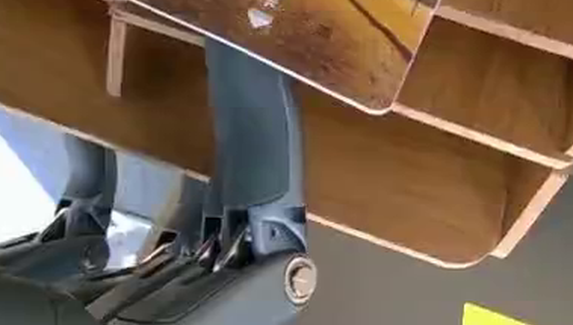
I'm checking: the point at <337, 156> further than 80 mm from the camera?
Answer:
yes
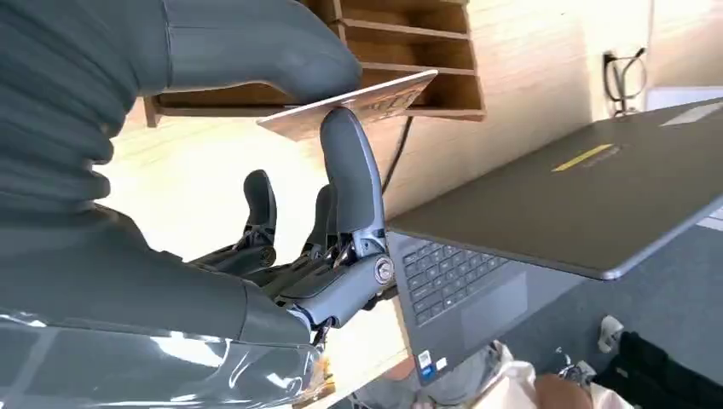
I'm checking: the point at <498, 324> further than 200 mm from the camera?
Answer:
yes
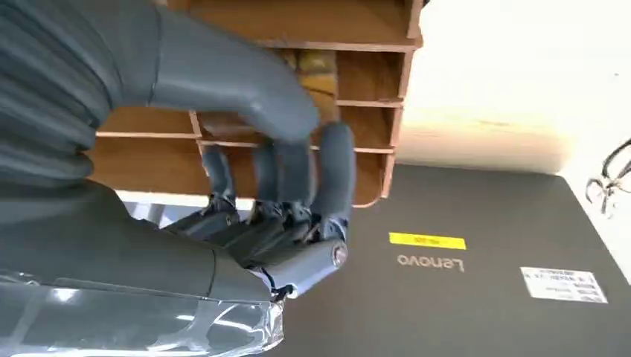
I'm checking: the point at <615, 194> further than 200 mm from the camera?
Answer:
yes
